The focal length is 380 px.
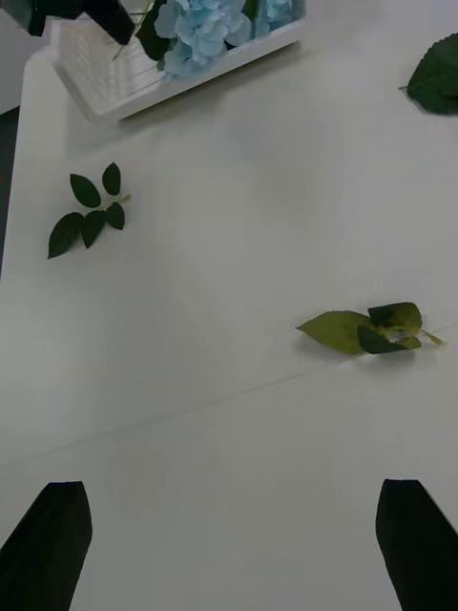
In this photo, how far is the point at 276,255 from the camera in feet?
1.312

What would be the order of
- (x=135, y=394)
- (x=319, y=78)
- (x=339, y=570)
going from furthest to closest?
(x=319, y=78) → (x=135, y=394) → (x=339, y=570)

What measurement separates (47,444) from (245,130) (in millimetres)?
451

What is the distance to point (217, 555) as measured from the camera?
0.295 meters

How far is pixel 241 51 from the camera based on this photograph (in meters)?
0.516

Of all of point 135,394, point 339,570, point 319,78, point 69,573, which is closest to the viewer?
point 69,573

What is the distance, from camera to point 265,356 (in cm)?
35.5

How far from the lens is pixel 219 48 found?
48.7cm

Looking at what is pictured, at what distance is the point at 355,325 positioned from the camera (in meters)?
0.333

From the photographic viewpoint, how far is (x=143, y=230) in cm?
48.0

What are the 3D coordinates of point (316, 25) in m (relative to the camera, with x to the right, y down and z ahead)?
(0.138, -0.421, 0.554)

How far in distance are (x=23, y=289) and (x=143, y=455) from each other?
11.78 inches

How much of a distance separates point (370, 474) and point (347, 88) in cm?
45.2

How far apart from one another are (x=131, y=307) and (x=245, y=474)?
221mm

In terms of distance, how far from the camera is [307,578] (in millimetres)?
271

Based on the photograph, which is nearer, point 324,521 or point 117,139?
point 324,521

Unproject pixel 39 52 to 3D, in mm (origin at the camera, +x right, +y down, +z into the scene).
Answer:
(-415, -571, 834)

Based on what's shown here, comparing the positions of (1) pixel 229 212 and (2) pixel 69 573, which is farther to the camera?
(1) pixel 229 212

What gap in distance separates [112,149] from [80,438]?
430mm

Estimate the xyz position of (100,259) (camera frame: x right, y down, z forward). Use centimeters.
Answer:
(-15.9, -6.1, 48.3)

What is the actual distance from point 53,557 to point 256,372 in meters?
0.277

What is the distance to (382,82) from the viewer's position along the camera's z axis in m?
0.460

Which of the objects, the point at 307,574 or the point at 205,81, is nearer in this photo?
the point at 307,574
